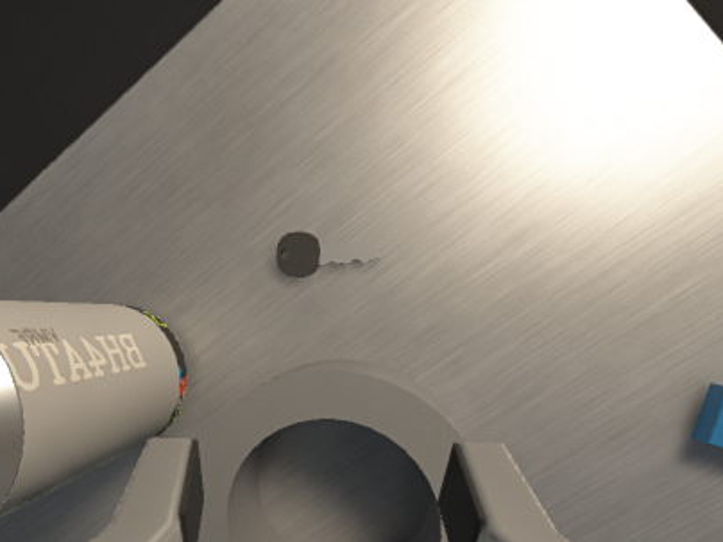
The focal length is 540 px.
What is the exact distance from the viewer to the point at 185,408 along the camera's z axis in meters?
0.236

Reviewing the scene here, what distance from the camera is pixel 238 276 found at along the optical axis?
0.240 meters

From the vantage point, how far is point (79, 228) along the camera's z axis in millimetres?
246

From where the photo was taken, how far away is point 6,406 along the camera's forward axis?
118mm

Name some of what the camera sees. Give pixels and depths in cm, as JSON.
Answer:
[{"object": "key", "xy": [317, 254], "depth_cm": 23.5}]

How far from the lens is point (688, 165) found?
0.234 metres

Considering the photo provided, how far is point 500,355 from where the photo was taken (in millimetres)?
232

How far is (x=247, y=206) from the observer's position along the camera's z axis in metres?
0.242
